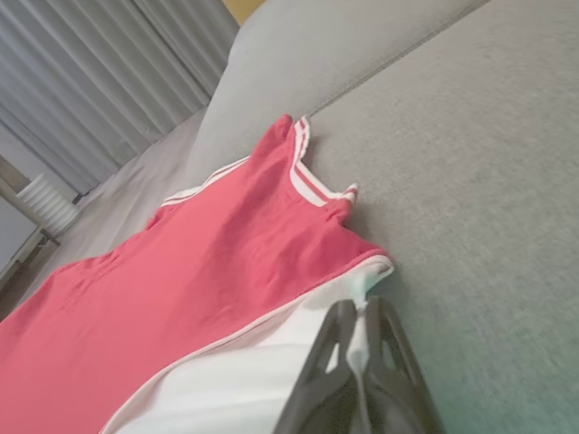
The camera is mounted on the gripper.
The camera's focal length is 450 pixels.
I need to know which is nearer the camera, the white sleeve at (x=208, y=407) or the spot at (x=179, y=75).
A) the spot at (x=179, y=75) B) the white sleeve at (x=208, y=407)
B
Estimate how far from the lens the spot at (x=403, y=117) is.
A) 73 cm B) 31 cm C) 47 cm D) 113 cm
B
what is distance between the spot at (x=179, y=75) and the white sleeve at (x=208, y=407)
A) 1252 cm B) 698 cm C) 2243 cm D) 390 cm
D
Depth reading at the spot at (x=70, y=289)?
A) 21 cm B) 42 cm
B
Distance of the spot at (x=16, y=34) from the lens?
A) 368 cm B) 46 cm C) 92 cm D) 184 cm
A
